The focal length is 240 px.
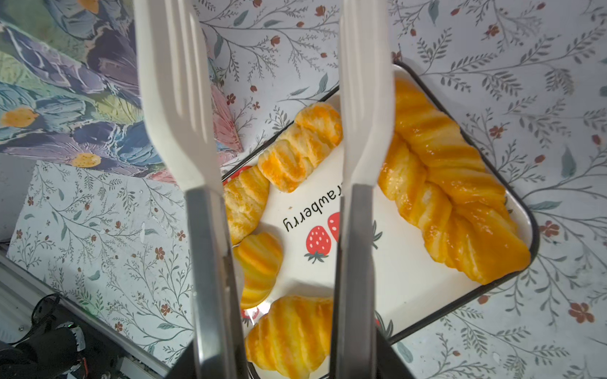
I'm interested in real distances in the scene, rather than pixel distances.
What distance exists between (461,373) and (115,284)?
48.7 cm

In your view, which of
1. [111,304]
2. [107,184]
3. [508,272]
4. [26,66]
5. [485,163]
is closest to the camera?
[26,66]

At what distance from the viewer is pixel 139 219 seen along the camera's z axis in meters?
0.384

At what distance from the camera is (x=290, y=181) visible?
29.3 cm

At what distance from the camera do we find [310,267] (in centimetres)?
31.3

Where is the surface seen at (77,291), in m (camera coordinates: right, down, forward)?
(-0.388, 0.164, 0.401)

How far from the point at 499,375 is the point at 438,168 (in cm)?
20.5

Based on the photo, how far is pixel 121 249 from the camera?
1.272ft

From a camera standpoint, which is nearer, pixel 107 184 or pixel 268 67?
pixel 268 67

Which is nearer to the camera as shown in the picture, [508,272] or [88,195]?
[508,272]

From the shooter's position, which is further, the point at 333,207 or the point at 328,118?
the point at 333,207

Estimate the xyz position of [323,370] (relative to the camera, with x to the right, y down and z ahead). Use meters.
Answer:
(0.022, 0.195, 0.289)

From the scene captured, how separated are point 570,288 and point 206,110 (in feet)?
1.189

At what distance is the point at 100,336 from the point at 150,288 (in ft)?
0.361

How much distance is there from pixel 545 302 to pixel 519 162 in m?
0.134

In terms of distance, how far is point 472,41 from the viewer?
0.976 ft

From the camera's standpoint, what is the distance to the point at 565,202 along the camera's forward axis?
264mm

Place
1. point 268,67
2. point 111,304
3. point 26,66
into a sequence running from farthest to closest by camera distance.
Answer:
point 111,304 > point 268,67 > point 26,66

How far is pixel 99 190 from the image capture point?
1.347 ft

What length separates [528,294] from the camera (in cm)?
26.5

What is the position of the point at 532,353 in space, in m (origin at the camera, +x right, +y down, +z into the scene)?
(0.226, 0.152, 0.260)

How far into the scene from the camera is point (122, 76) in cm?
17.0

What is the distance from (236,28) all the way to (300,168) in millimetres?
256
